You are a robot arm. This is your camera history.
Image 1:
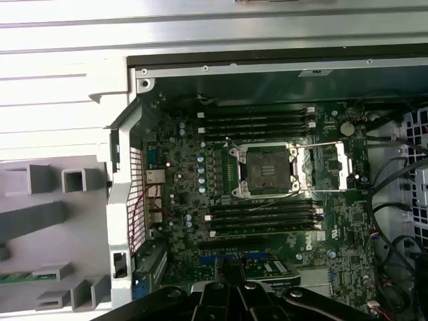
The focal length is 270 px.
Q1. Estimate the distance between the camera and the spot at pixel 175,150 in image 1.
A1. About 36.3 centimetres.

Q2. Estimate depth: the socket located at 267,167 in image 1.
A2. About 36.2 centimetres.

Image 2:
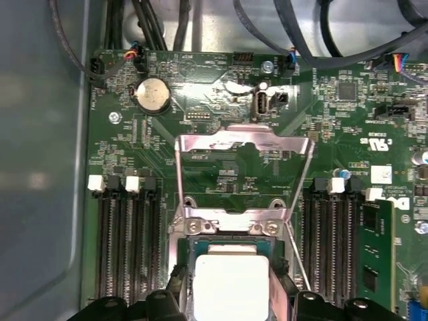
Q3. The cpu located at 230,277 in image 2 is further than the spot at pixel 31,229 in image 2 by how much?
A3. About 3.1 centimetres.

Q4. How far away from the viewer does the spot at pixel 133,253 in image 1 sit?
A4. About 22.3 centimetres.

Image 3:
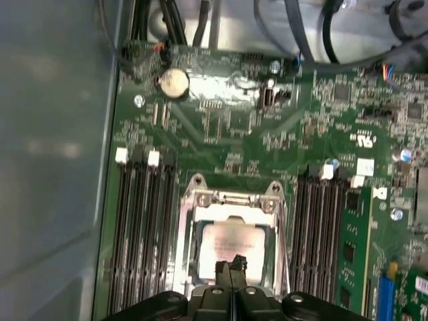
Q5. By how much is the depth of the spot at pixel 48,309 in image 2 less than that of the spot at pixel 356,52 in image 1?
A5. 8.5 centimetres.

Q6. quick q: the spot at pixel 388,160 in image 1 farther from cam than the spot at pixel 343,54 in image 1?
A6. Yep.

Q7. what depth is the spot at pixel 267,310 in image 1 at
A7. About 8.8 centimetres.

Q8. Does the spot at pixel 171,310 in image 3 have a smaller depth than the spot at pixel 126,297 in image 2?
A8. Yep.

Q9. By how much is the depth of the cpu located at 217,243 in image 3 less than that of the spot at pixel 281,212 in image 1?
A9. 18.1 centimetres.

